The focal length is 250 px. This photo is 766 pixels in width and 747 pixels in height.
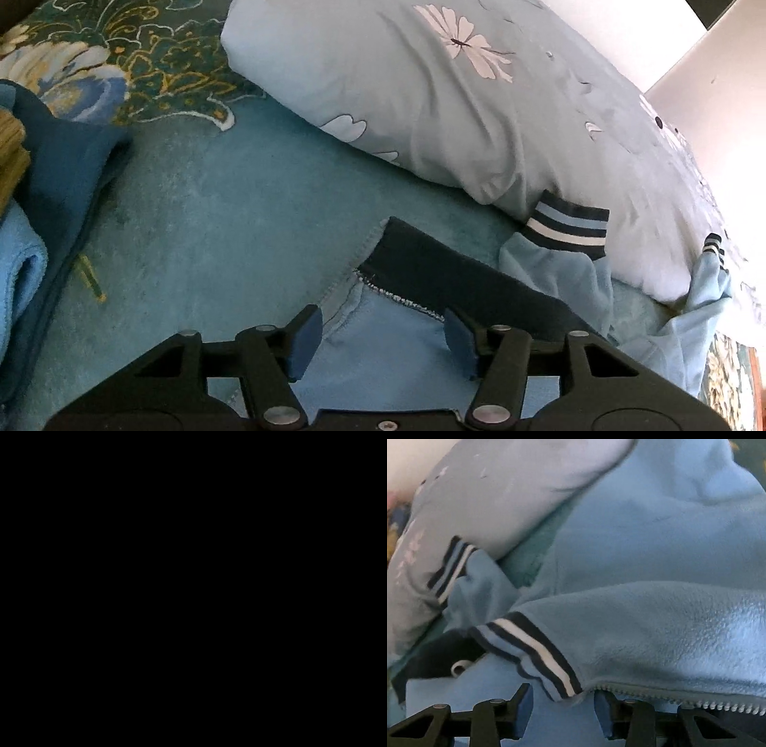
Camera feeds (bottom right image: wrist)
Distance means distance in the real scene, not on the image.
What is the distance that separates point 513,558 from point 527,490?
8.5 cm

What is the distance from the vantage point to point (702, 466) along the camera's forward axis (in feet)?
0.564

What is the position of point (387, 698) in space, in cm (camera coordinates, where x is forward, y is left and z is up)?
(37.2, 37.4, -19.5)

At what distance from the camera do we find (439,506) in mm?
463

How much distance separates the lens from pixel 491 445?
50.1 centimetres

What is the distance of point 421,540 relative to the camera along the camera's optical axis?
1.345ft

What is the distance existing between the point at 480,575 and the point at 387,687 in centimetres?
37.4

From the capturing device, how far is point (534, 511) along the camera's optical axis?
0.955 ft

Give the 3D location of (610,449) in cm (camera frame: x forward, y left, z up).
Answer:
(26.7, -4.1, 17.0)

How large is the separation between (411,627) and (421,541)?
0.538ft

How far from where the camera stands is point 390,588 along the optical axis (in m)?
0.410

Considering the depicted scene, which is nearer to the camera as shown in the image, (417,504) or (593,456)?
(593,456)

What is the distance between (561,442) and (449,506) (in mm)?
247

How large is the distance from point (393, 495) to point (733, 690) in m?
1.440

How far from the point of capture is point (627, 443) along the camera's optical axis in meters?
0.265

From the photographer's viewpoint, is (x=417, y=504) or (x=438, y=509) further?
(x=417, y=504)

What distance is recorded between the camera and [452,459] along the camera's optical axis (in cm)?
86.0

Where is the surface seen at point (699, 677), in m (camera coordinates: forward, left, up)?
(0.084, -0.046, -0.030)

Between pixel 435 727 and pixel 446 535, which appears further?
pixel 446 535

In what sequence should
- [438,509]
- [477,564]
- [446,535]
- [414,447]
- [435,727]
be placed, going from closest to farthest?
1. [435,727]
2. [477,564]
3. [446,535]
4. [438,509]
5. [414,447]

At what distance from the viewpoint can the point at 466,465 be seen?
526 mm

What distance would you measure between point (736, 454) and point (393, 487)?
1.656 metres

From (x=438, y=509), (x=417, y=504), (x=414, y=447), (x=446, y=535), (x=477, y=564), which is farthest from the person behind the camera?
(x=414, y=447)
